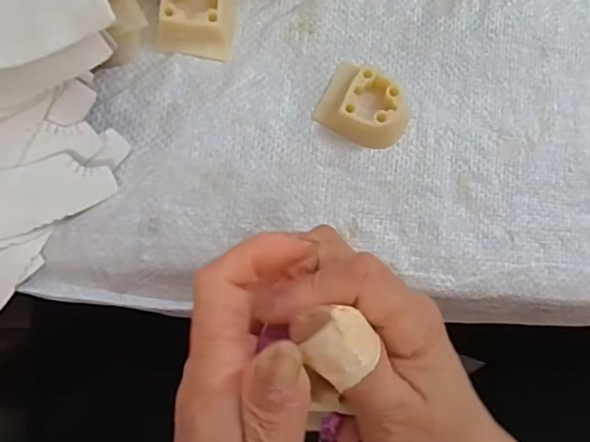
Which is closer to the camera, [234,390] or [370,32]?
[234,390]

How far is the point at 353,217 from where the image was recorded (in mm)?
267

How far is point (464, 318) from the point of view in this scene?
0.322 m

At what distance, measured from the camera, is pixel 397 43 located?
0.280 meters

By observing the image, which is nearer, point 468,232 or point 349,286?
point 349,286

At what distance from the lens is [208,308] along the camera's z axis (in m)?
0.176

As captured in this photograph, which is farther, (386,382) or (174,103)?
(174,103)

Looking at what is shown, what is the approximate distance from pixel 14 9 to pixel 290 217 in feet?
0.474

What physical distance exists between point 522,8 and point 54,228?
276 millimetres

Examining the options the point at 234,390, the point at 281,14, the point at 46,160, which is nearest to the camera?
the point at 234,390

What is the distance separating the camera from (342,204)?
0.267 m

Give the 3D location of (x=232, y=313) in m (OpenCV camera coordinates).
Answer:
(-0.020, 0.031, 0.176)

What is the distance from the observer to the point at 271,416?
16.3 centimetres

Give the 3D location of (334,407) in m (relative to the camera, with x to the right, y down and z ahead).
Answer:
(0.015, 0.066, 0.185)

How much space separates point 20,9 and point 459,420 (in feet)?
0.755

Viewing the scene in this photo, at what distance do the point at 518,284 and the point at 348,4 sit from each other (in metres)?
0.178

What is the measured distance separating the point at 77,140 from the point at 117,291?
0.247 feet

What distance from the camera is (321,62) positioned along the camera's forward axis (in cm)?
27.7

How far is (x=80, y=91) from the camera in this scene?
0.240 m

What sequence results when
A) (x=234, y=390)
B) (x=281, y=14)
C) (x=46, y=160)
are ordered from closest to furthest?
(x=234, y=390)
(x=46, y=160)
(x=281, y=14)

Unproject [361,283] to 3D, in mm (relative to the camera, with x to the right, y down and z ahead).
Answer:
(23, 21, 174)

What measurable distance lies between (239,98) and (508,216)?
0.157 metres

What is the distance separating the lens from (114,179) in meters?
0.260
